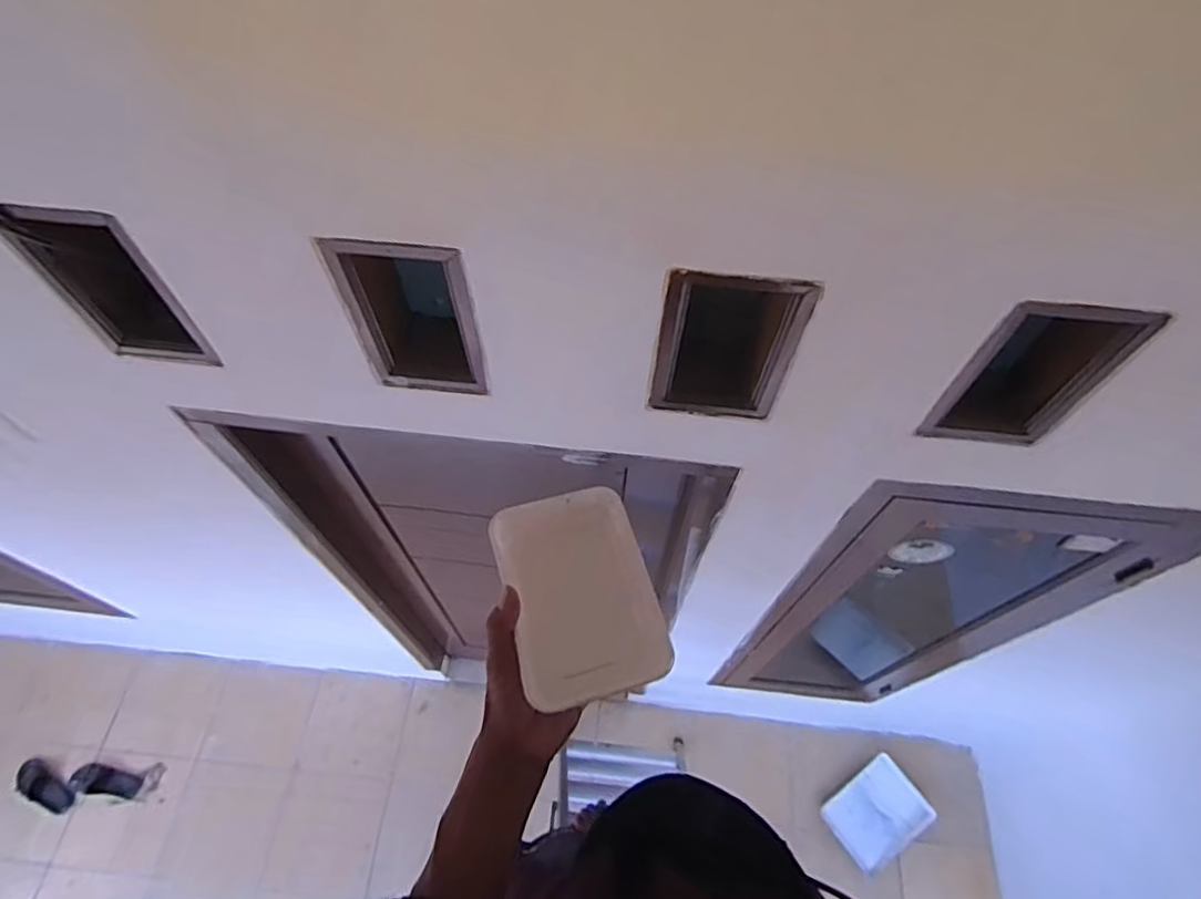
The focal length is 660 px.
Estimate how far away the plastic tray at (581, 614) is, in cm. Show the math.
Opposite edges: (558, 495), (608, 699)
Actual size ≈ 17.4 cm
Apparent size = √((608 − 558)² + (699 − 495)²) = 210 px
Distance from the camera = focal length × actual size ÷ apparent size = 660 × 17.4 ÷ 210 = 54.7 cm
